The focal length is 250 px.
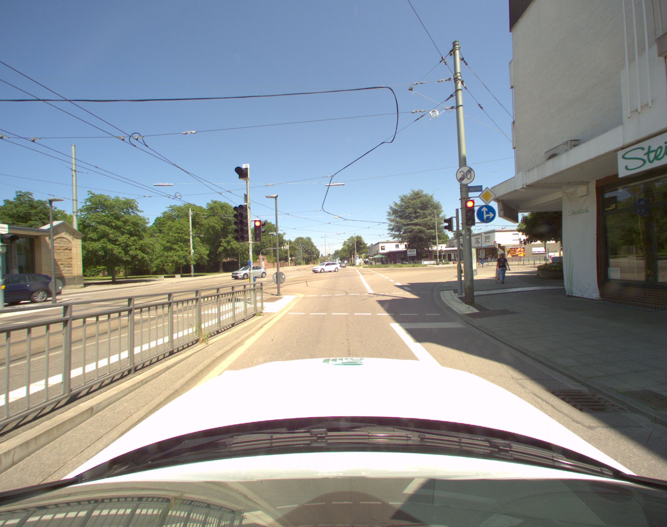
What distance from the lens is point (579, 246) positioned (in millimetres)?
7225

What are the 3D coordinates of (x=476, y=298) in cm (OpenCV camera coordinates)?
(508, 124, 890)

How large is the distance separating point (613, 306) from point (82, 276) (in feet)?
107

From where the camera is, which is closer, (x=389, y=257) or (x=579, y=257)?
(x=579, y=257)

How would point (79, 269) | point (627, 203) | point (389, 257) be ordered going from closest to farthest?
point (627, 203), point (79, 269), point (389, 257)

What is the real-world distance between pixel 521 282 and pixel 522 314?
7973 millimetres

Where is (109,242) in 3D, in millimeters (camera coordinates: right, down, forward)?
(-23910, -2172, 27875)

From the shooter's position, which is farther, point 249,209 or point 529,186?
point 249,209

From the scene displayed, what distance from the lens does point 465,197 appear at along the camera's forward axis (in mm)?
8116

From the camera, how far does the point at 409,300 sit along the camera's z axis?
31.8 ft

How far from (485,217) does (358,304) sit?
5.01m

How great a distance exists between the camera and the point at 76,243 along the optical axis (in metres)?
21.8

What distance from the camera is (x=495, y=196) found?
316 inches

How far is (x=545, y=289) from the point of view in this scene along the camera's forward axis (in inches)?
369

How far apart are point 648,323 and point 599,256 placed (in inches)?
114

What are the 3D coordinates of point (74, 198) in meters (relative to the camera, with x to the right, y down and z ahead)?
(-22.64, -5.57, 22.82)

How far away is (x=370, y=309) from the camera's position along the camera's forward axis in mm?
8198

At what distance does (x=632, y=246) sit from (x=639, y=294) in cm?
122

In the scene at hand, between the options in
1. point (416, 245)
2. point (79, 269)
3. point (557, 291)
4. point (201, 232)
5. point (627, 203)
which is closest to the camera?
point (627, 203)

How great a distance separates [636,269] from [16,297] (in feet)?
75.3

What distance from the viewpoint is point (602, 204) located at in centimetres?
665

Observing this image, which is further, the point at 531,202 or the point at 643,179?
the point at 531,202

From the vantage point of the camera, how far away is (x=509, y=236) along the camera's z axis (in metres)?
53.5
